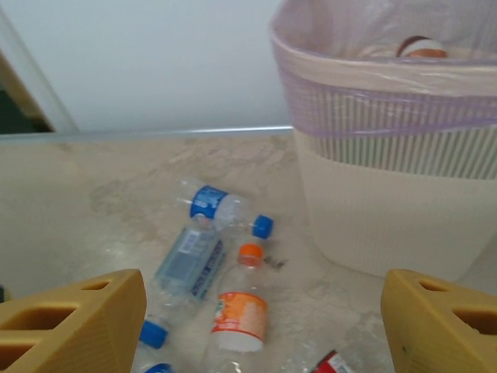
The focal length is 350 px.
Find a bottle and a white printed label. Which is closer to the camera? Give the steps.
Bottle: pixel (237, 340), depth ≈ 35.0 cm
White printed label: pixel (189, 241), depth ≈ 43.8 cm
Compare the depths: 35.0 < 43.8
Closer: bottle
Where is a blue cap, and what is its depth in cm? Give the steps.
Position in the image: (264, 224)
Endpoints: (259, 238), (266, 217)
Apparent size = √((266 − 259)² + (238 − 217)²) = 22 px
Actual size ≈ 2.9 cm
Distance from the camera = focal length × actual size ÷ apparent size = 350 × 2.9 ÷ 22 = 46.1 cm
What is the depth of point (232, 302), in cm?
36.5
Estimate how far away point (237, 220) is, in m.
0.47
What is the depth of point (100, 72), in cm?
73.5
